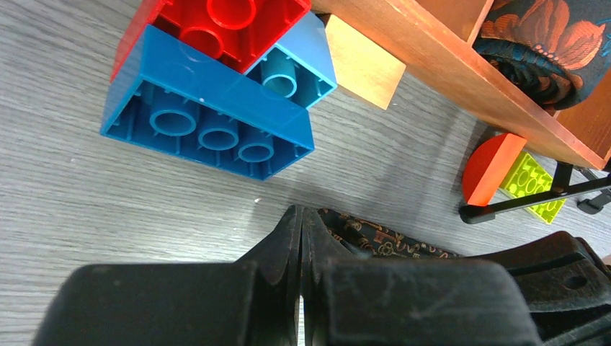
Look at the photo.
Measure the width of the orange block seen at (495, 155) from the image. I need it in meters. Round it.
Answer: I'd say 0.03 m.
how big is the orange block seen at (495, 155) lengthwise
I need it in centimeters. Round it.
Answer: That's around 5 cm.
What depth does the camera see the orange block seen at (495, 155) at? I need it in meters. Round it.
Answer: It's about 0.21 m away.
